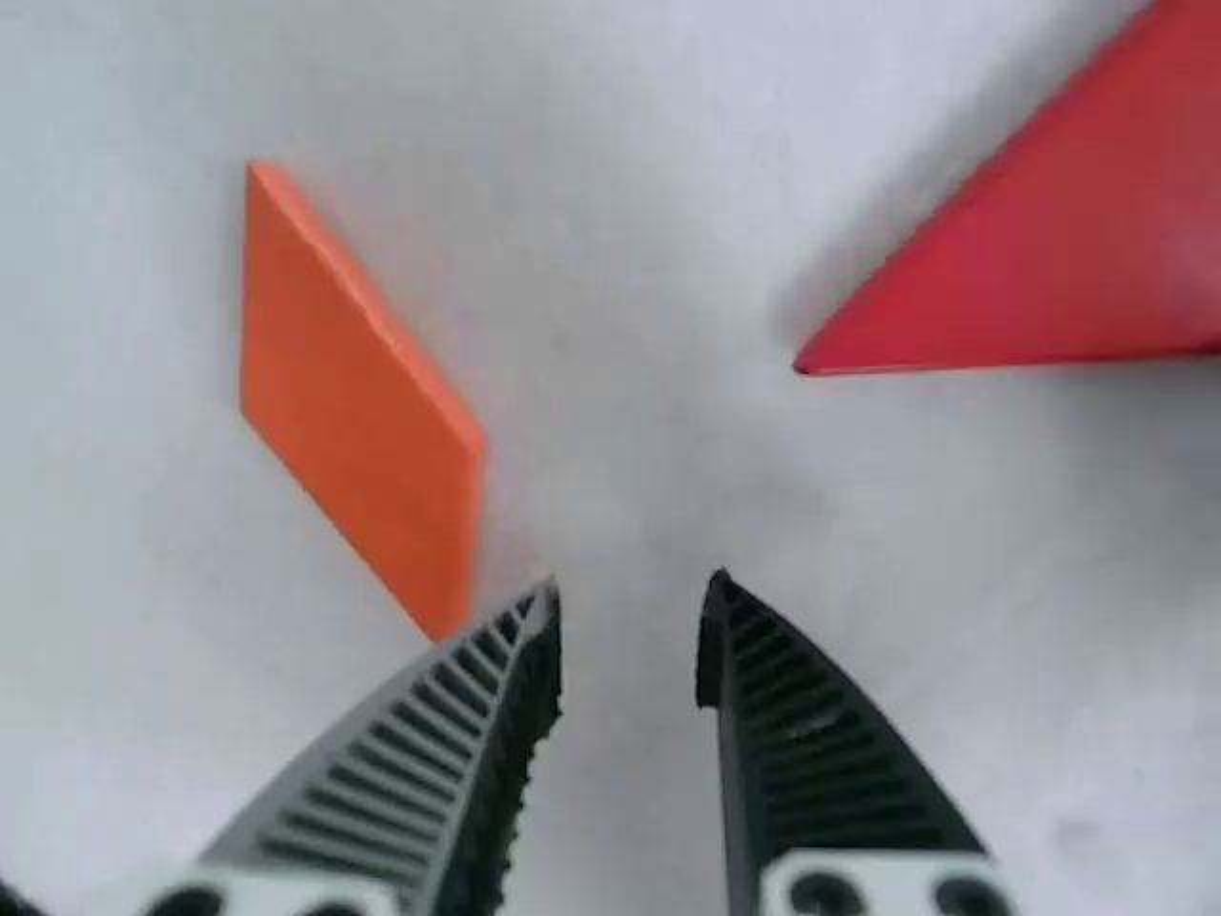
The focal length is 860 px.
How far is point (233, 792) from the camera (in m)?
0.157
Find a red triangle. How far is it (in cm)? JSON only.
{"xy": [1069, 247], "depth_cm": 11.8}
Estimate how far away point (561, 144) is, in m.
0.118
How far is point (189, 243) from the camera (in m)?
0.124
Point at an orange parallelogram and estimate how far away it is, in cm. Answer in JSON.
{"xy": [353, 399], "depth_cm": 12.6}
